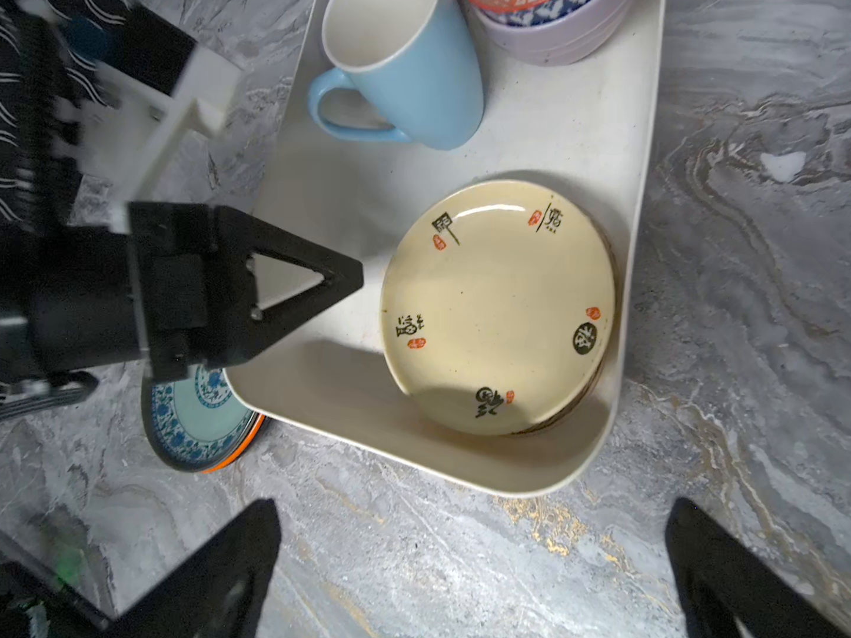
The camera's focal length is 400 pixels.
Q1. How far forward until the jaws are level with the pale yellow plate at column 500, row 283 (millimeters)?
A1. Still 189 mm.

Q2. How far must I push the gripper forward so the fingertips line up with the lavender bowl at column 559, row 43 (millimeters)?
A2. Roughly 222 mm ahead of the tips.

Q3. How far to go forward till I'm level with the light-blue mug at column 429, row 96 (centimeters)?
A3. 22.1 cm or so.

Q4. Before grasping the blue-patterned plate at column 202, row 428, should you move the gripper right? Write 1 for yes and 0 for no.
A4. 0

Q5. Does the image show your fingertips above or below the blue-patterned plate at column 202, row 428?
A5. In the image, the fingertips are below the blue-patterned plate at column 202, row 428.

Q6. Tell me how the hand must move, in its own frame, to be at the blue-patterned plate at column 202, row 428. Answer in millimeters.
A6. Move 228 mm left, 162 mm down and 197 mm forward.

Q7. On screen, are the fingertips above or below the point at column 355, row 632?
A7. The fingertips appear above the point at column 355, row 632 in the picture.

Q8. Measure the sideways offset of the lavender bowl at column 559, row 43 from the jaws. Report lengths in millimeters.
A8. 58 mm right, roughly.

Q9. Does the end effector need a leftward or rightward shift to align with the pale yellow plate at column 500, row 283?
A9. I'd say right.

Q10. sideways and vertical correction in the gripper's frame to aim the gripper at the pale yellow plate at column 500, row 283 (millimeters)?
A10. To center the pale yellow plate at column 500, row 283 on the tool axis, the gripper moves 23 mm right and 30 mm down.

